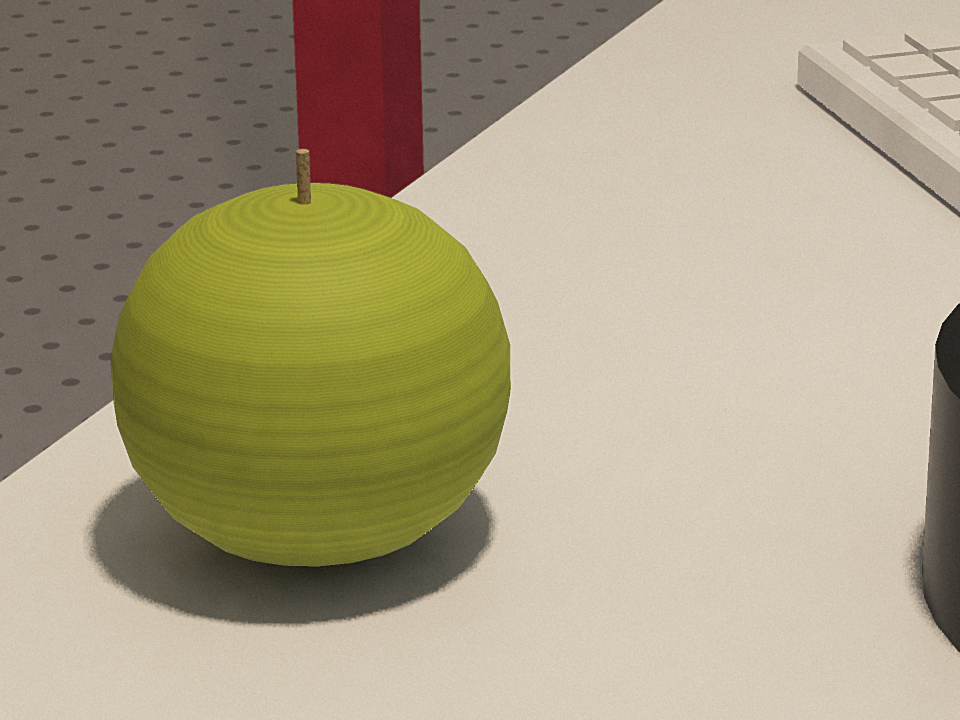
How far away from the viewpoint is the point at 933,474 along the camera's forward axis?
1.672 feet

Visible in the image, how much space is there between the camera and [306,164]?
51.5 centimetres

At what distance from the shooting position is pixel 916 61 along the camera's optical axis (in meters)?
0.76

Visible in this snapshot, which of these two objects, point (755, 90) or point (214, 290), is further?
point (755, 90)

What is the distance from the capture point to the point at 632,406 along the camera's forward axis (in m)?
0.60

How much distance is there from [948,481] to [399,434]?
0.10 meters

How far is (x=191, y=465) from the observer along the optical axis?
50.6 cm

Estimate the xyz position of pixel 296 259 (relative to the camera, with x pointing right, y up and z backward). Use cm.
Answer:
(-3.3, 1.8, -50.3)

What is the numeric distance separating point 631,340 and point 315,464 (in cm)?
15.2

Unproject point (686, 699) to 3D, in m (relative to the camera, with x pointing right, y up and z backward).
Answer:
(0.037, -0.060, -0.490)

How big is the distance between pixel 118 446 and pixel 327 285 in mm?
105

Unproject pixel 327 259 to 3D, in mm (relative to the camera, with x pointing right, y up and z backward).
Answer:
(-28, 18, -503)

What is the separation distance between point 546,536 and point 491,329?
0.166ft

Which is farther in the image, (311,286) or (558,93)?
(558,93)

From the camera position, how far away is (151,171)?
2.90 meters

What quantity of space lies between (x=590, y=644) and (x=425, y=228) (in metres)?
0.08

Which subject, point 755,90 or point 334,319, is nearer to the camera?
point 334,319

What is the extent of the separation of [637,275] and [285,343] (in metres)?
0.19

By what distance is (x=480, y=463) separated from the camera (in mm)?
522

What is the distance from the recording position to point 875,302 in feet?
2.14

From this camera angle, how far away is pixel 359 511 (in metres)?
0.51
